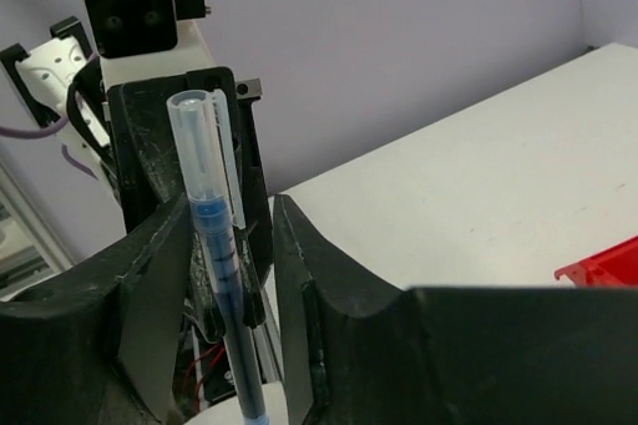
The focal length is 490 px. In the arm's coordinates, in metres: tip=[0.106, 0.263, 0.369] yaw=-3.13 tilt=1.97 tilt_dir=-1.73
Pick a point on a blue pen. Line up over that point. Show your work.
Blue pen: pixel (198, 114)
Where the gripper would land: below the picture
Gap right in the picture ≈ 0.006 m
Gap up in the picture ≈ -0.011 m, after correcting for the viewing angle (in raw pixels, the point is above the landing spot)
Picture right, in the arm's axes = (cos(yaw), sin(yaw)) = (cos(-3.13), sin(-3.13)) = (-1.000, -0.012)
Picture up, in the arm's axes = (-sin(yaw), cos(yaw)) = (0.012, -1.000)
Move = gap right · picture right + gap up · picture up = 0.006 · (-1.000, -0.012) + (-0.011) · (0.012, -1.000) = (-0.006, 0.011) m
Goal = tip + move = (0.106, 0.263) + (-0.006, 0.011) = (0.100, 0.274) m
Length of the move = √((-0.006)² + 0.011²) = 0.013 m
Lined up to begin with (within 0.02 m)? 0.013 < 0.02, so yes
